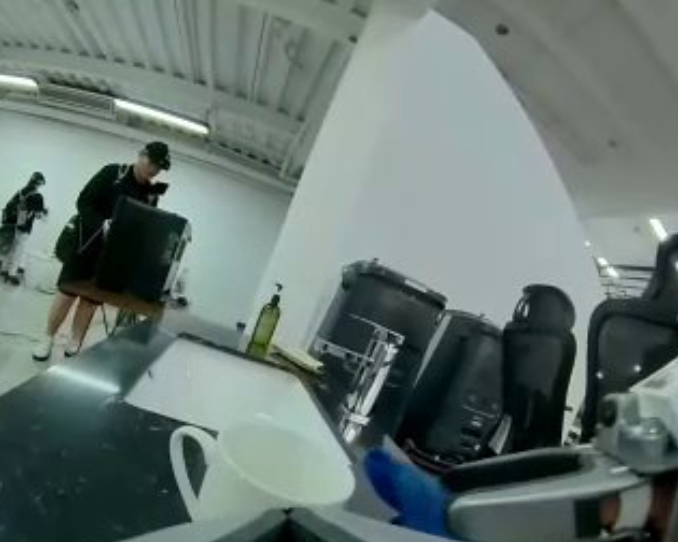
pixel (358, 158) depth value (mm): 1566
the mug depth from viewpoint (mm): 169
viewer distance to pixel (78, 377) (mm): 279
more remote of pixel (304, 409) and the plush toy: Can't see any plush toy
